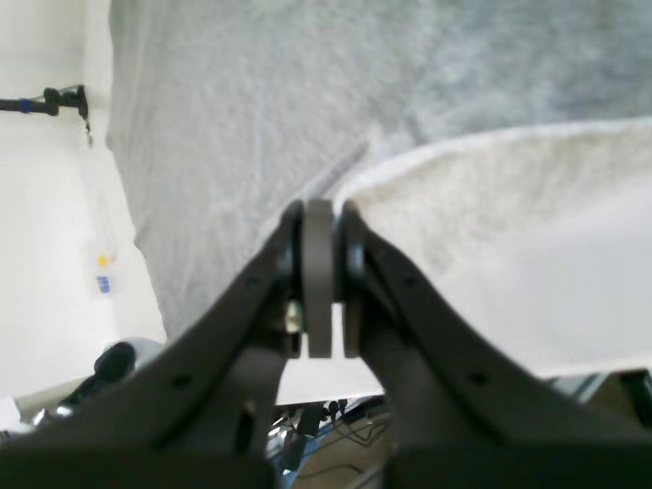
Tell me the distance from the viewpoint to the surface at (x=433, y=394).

6.2 centimetres.

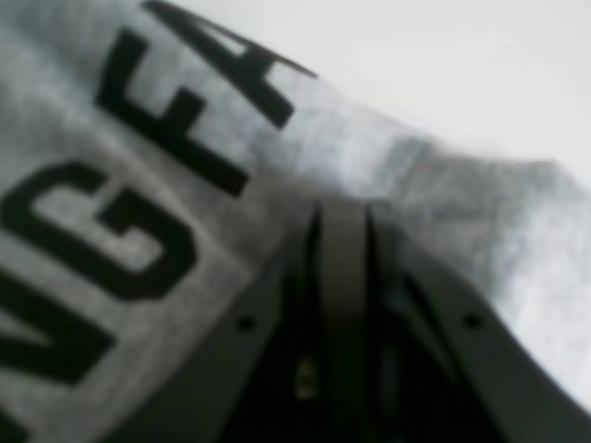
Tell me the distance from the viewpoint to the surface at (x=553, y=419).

6.0 centimetres.

